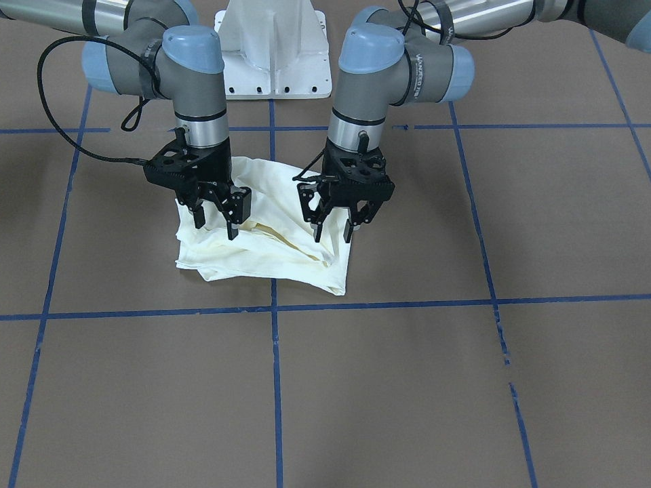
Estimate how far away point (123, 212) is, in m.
0.897
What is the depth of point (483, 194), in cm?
95.9
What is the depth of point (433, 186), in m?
0.962
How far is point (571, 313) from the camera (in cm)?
85.4
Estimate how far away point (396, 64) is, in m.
0.581
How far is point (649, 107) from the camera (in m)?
1.072
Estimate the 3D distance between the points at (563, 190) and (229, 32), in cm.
78.2
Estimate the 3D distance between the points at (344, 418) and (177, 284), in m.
0.372
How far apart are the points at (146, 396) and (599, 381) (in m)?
0.767
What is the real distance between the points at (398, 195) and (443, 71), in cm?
35.2
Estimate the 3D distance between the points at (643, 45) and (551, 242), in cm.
36.5
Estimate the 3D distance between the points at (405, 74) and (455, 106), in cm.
51.4
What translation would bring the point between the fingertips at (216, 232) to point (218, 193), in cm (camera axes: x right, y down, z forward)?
1.6, -5.9, -7.4
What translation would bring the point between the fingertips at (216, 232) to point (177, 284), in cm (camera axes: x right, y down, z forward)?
-7.5, 9.3, 2.3
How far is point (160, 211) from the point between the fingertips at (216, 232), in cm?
15.3
